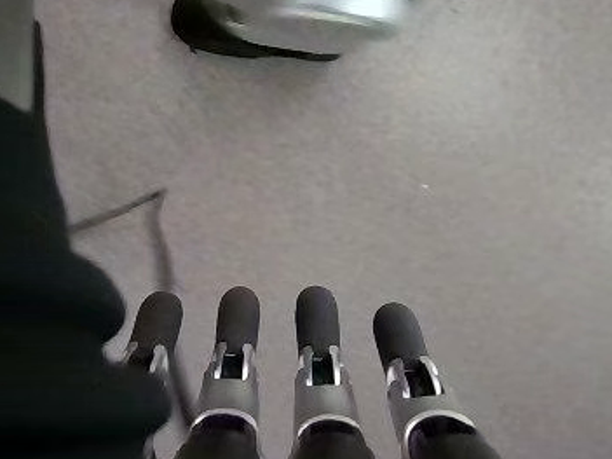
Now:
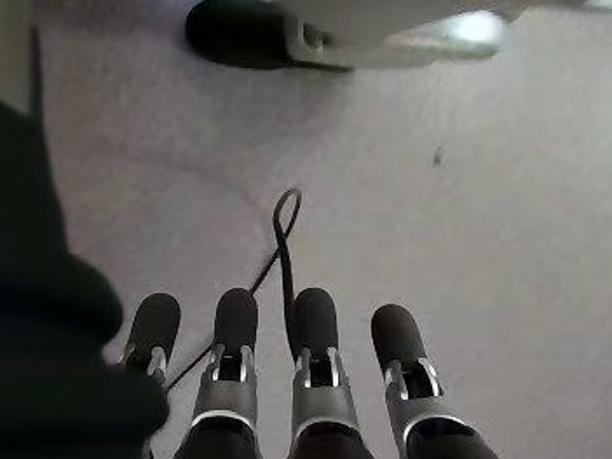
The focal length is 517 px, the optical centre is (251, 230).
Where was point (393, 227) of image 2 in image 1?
[138, 117]
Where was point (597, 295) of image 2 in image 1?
[350, 234]
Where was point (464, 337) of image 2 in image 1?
[207, 255]
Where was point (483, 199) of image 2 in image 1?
[236, 103]
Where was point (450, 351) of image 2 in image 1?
[191, 268]
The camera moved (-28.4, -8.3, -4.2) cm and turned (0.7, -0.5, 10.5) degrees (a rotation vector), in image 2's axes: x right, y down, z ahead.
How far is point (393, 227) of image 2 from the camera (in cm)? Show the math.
Same point in image 1: (138, 117)
Lens distortion: small
Without the rotation = (138, 117) rotated by (-0.7, 0.5, -10.5) degrees = (125, 146)
Shift in x = 125 - 393 = -268 px
Pixels from centre = 125 - 251 = -126 px
Depth = (focal length · move right - pixels from centre · move ahead) / shift = (517 · (-28.4) - (-126) · (-4.2)) / (-268) = (-14682.8 - 529.2) / (-268) = -15212 / (-268) = 56.8 cm
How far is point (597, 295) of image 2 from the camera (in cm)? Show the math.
Same point in image 1: (350, 234)
Lens distortion: small
Without the rotation = (350, 234) rotated by (-0.7, 0.5, -10.5) degrees = (354, 222)
Shift in x = 354 - 597 = -243 px
Pixels from centre = 354 - 251 = 103 px
Depth = (focal length · move right - pixels from centre · move ahead) / shift = (517 · (-28.4) - 103 · (-4.2)) / (-243) = (-14682.8 - (-432.6)) / (-243) = -14250.2 / (-243) = 58.6 cm
